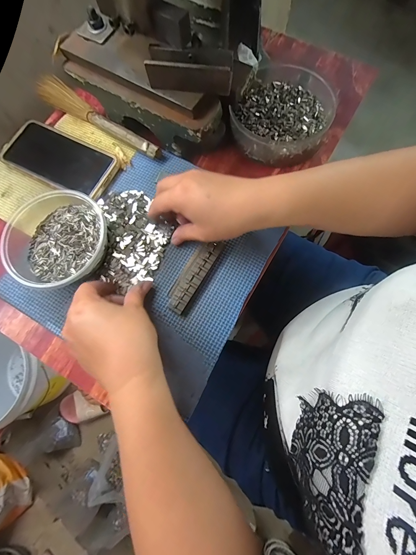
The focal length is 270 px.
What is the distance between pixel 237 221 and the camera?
26.1cm

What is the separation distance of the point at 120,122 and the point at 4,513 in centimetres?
90.6

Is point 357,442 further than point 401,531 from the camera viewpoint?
Yes

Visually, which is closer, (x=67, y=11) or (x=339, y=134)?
(x=339, y=134)

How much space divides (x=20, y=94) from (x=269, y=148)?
0.478m

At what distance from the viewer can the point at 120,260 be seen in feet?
1.060

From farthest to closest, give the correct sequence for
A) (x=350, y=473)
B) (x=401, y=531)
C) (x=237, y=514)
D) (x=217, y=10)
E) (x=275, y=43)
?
1. (x=275, y=43)
2. (x=217, y=10)
3. (x=237, y=514)
4. (x=350, y=473)
5. (x=401, y=531)

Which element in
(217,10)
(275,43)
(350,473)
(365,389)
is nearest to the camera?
(350,473)

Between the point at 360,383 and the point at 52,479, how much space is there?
99.8 centimetres

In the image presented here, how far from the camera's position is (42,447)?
84.2 centimetres

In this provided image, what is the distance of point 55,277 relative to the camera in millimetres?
309

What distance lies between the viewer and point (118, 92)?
0.323 m

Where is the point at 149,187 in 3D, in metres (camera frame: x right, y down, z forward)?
(-0.077, -0.121, 0.359)

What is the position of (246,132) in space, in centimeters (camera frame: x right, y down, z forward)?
(4.9, -18.2, 33.2)

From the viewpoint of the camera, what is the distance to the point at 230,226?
26.5cm

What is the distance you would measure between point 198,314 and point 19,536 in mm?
965

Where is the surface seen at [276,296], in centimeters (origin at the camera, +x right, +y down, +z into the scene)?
(12.5, 3.4, 47.9)

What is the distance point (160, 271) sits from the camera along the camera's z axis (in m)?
0.328

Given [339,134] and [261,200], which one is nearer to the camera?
[261,200]

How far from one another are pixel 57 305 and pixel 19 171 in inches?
7.96

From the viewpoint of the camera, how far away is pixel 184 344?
0.304 m

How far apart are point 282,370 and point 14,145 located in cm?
47.1

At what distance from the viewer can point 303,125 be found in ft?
1.150
